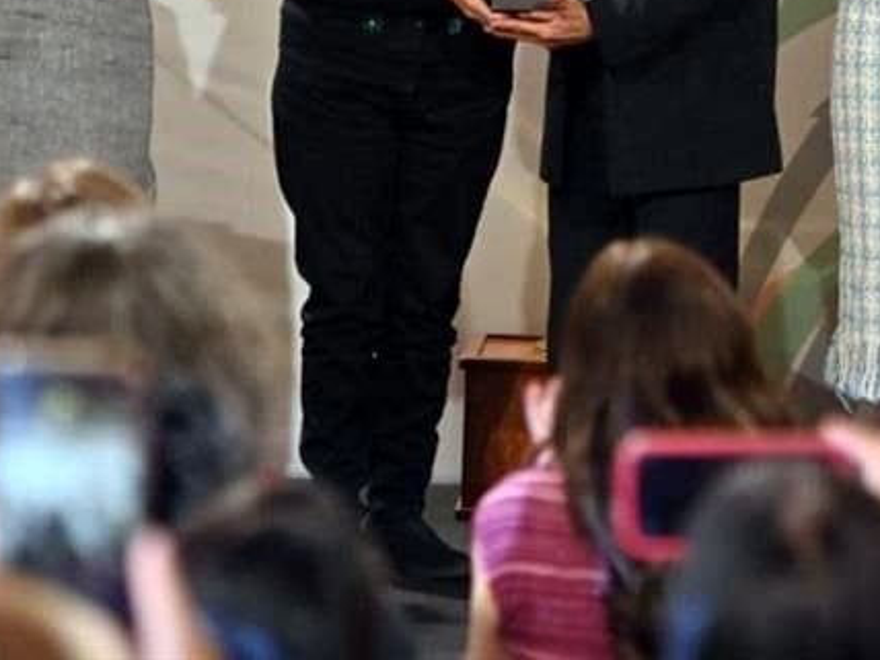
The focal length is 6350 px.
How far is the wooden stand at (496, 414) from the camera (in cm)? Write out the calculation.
Edge pixels: (474, 346), (470, 515)
Actual size ≈ 28.0 cm
Size in pixels = √((474 - 470)² + (515 - 346)²) = 169 px
Depth = focal length × actual size / size in pixels = 6350 × 28.0 / 169 = 1052.1 cm
